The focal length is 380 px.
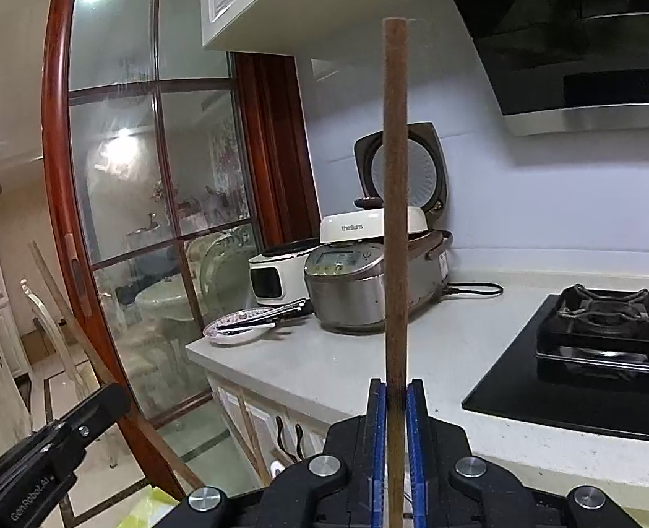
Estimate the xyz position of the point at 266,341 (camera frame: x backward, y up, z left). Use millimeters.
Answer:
(-885, -179, 140)

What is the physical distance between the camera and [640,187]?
59.3 centimetres

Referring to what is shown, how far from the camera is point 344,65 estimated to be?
1.09 meters

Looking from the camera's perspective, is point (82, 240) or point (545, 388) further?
point (82, 240)

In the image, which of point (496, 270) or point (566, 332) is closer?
point (566, 332)

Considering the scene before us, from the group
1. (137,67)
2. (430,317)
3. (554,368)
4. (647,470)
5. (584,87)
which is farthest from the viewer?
(137,67)

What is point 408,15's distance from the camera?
2.903 ft

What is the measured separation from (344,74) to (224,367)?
0.91 metres

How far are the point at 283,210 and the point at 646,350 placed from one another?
1169 mm

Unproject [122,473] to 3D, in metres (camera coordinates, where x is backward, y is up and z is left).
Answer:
(-1.683, -1.104, 1.191)

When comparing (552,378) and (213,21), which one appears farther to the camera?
(213,21)

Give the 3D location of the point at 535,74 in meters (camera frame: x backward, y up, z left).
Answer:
(-0.582, 0.375, -0.379)

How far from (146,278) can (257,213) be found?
1.456 feet

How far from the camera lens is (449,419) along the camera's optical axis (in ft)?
1.44

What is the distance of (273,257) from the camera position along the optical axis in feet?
3.31

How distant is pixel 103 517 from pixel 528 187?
2177 millimetres

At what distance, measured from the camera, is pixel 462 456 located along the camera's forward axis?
0.08 meters

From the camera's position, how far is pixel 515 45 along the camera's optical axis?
0.56 m

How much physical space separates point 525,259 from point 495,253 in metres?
0.08

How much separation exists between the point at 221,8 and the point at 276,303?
861 millimetres

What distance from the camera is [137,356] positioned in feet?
3.36

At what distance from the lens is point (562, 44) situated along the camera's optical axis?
504 mm

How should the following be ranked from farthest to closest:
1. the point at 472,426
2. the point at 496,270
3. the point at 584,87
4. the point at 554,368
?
the point at 496,270 → the point at 584,87 → the point at 554,368 → the point at 472,426
